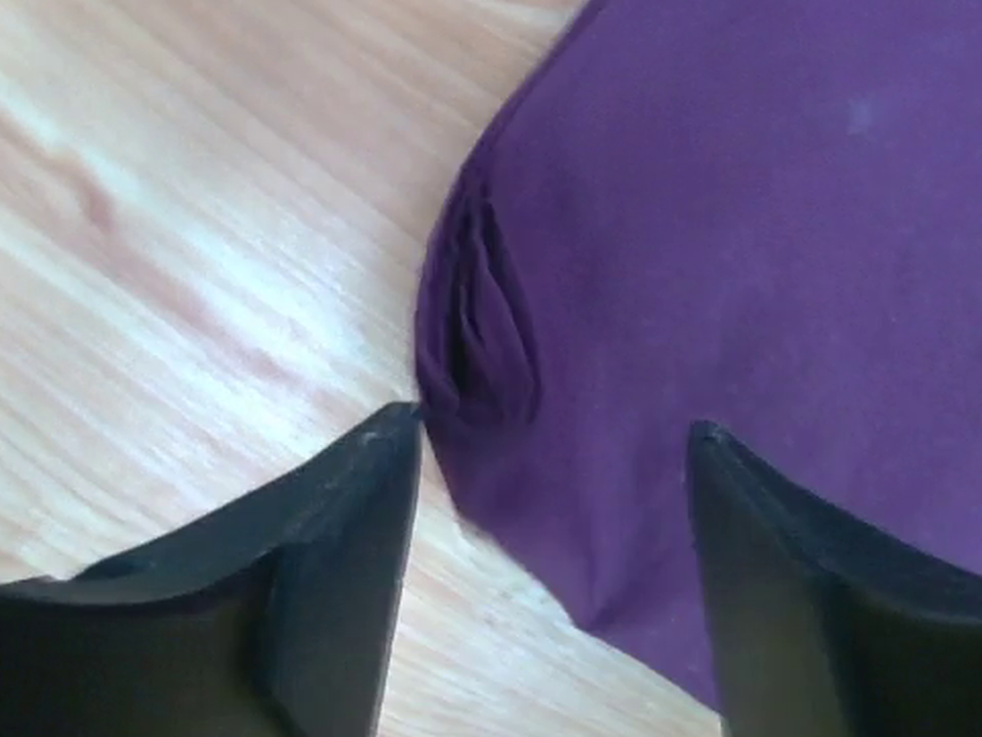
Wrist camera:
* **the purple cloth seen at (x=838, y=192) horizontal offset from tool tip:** right: 76 millimeters
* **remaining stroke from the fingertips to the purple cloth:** 89 millimeters
